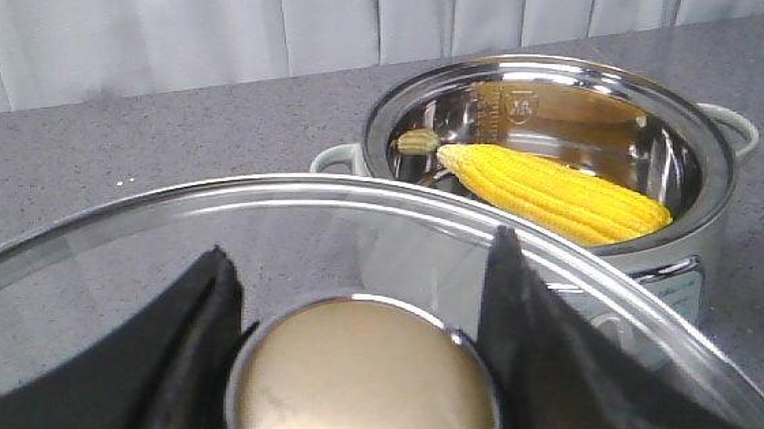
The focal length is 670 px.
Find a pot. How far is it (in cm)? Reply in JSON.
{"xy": [599, 119], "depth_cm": 51.8}
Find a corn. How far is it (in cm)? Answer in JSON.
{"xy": [584, 207], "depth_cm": 44.7}
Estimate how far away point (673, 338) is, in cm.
16.4
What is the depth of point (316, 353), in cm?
9.9
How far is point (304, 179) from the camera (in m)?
0.21
